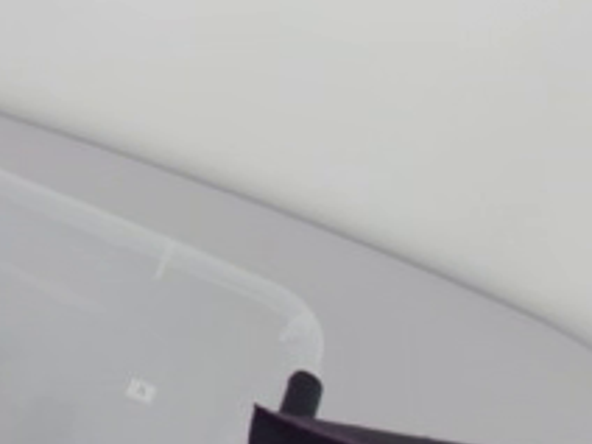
Can you tell if the container at pixel [43, 210] is closer to the camera than the surface at [171, 32]? Answer in JSON.

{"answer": true}

Need the closer of the surface at [141, 291] and the surface at [227, 138] to the camera. Answer in JSON.

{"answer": "surface at [141, 291]"}

Camera-to-surface at [506, 43] range? Measure in centimetres. Answer in JSON.

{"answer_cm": 52.3}

If you measured from the camera, how much farther would the surface at [420, 132] be than the surface at [283, 328]? Measure in centimetres. Answer in JSON.

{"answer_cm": 33.2}

Estimate how far the surface at [146, 263] lies from the container at pixel [43, 210] in the physical scene. Measure in centimetres. Answer in JSON.

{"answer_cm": 4.9}

